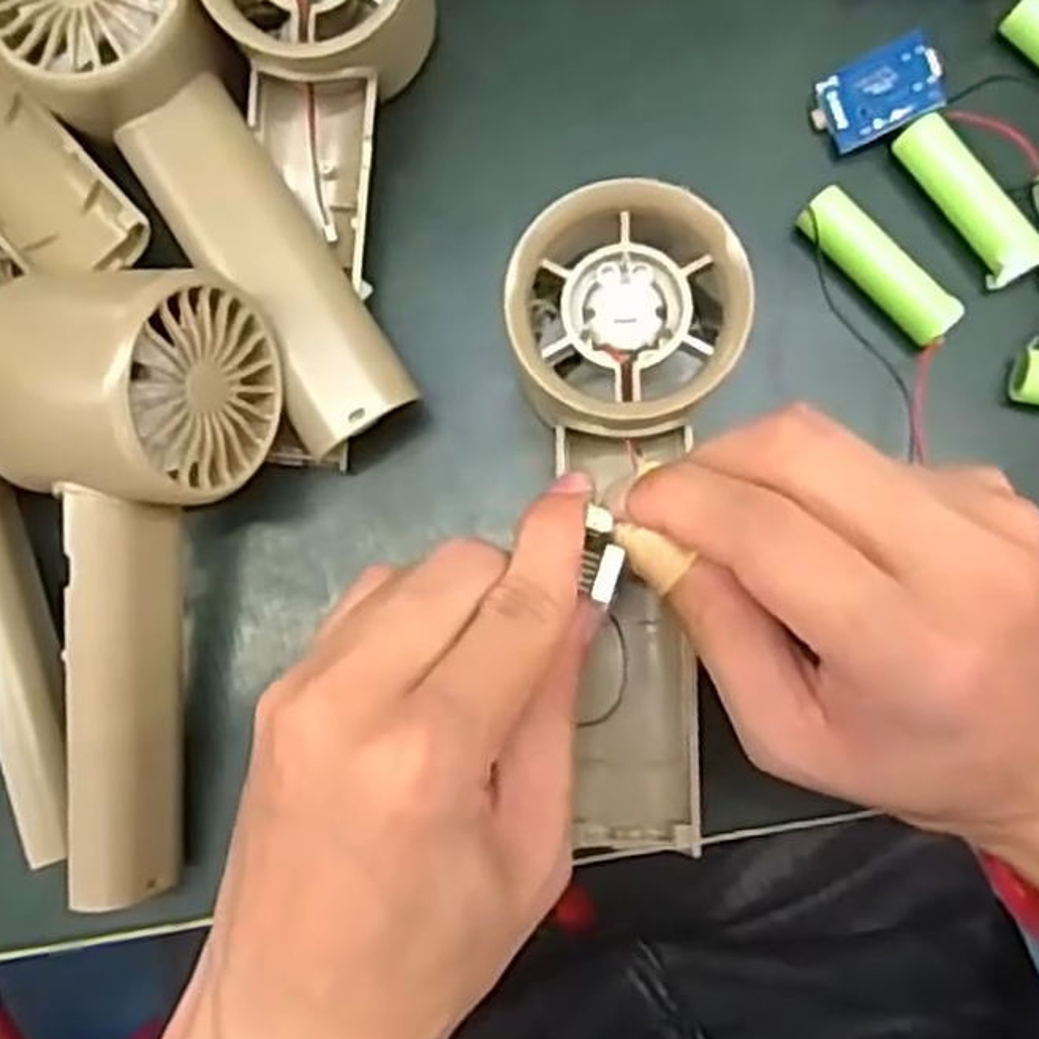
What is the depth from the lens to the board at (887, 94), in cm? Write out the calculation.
Edges: (813, 126), (940, 58)
Real size parallel to the image plane ≈ 3.9 cm
Size in pixels = √((940 - 813)² + (126 - 58)²) = 144 px
Focal length ≈ 1090 px
Distance from the camera = focal length × real size / size in pixels = 1090 × 3.9 / 144 = 29.5 cm
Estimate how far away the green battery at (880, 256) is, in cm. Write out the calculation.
Edges: (810, 200), (946, 334)
Real size parallel to the image plane ≈ 5.2 cm
Size in pixels = √((946 - 810)² + (334 - 200)²) = 191 px
Distance from the camera = focal length × real size / size in pixels = 1090 × 5.2 / 191 = 29.7 cm
